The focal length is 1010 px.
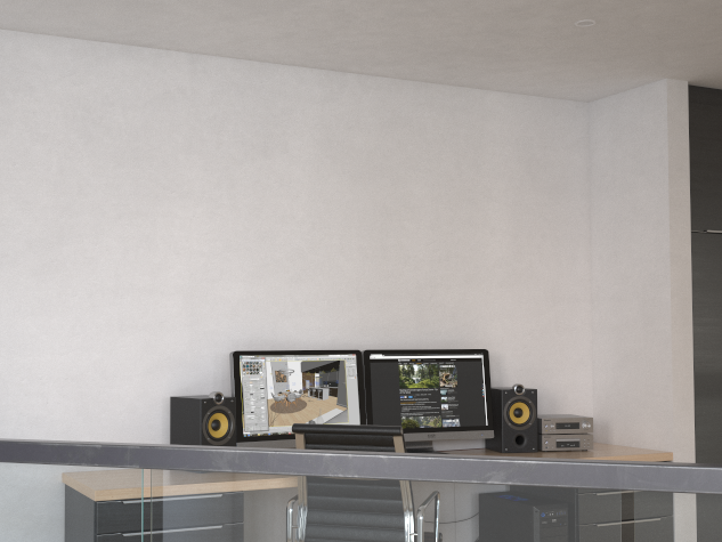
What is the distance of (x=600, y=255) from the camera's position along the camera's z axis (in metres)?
5.83

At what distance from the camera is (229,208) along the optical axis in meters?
4.85

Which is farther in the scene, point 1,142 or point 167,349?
point 167,349

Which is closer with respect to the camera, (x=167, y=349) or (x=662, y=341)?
(x=167, y=349)

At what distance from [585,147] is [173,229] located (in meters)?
2.54

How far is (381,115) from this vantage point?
208 inches

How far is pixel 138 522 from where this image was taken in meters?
2.20

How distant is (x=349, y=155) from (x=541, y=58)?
41.2 inches

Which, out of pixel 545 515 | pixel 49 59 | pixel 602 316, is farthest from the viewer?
pixel 602 316

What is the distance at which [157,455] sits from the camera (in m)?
2.17

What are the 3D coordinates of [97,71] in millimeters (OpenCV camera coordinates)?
(-1203, -911, 4578)

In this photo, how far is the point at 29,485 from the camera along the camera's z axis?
2.28 meters

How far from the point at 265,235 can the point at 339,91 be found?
857 millimetres

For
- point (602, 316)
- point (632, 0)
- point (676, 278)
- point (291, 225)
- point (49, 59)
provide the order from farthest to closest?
point (602, 316) → point (676, 278) → point (291, 225) → point (49, 59) → point (632, 0)

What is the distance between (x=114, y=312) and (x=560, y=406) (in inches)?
102

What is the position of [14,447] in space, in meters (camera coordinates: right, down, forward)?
(-0.80, 0.41, 2.28)

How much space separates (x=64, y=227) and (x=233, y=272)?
0.83 m

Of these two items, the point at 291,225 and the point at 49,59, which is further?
the point at 291,225

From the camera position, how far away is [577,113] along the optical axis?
592cm

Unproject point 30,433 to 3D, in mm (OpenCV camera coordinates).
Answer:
(-1446, 708, 4327)

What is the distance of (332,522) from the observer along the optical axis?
6.81 ft

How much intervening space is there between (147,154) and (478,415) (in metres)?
2.13

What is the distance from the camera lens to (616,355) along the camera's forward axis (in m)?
5.69
